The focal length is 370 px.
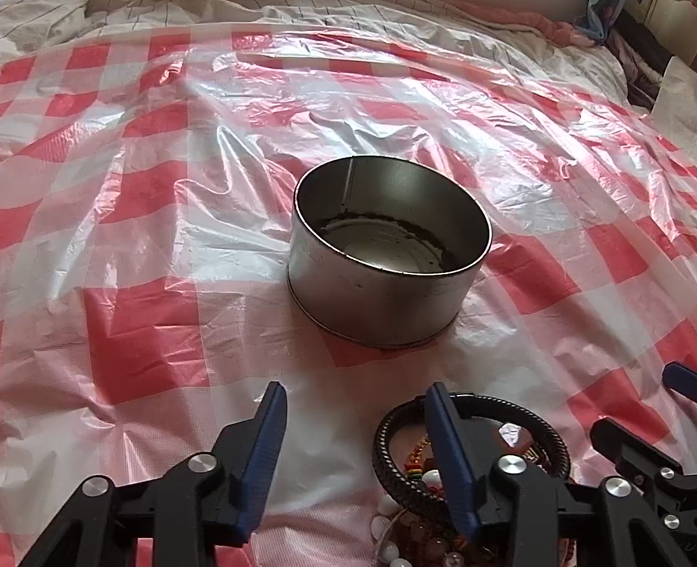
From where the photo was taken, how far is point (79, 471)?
10.2cm

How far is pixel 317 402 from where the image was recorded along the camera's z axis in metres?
0.148

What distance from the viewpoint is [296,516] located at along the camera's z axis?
11.3cm

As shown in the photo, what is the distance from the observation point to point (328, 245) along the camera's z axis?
5.75 inches

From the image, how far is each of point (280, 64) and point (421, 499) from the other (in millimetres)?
443

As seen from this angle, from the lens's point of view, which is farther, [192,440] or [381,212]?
[381,212]

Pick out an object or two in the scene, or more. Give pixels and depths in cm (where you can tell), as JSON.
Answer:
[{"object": "round metal tin", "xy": [391, 251], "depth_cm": 21.6}, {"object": "black braided bracelet", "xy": [530, 419]}]

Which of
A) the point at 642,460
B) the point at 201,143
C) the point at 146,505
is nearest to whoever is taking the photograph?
the point at 146,505

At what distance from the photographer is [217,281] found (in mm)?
172

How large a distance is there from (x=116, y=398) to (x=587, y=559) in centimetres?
16.2

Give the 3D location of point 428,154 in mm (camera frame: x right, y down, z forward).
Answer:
(66, -107, 292)

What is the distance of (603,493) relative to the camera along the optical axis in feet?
0.191

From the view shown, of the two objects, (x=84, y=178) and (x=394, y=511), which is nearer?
(x=394, y=511)

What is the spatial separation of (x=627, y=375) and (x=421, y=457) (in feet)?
0.507

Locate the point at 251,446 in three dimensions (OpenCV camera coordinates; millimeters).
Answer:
(-24, 39, 83)

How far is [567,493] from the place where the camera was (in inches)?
2.52

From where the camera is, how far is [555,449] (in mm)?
122

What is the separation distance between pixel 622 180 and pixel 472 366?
390 millimetres
